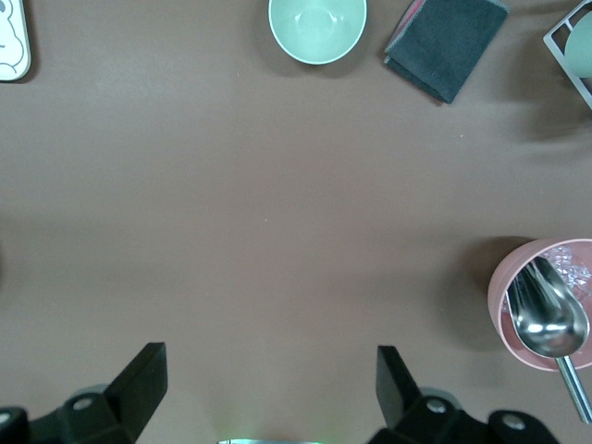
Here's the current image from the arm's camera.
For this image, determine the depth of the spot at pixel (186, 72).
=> 49.4 centimetres
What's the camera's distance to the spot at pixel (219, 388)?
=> 61.2 centimetres
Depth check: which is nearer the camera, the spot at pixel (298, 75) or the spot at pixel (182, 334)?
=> The spot at pixel (298, 75)
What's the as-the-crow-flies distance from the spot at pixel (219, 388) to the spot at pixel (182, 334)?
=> 11.8 centimetres
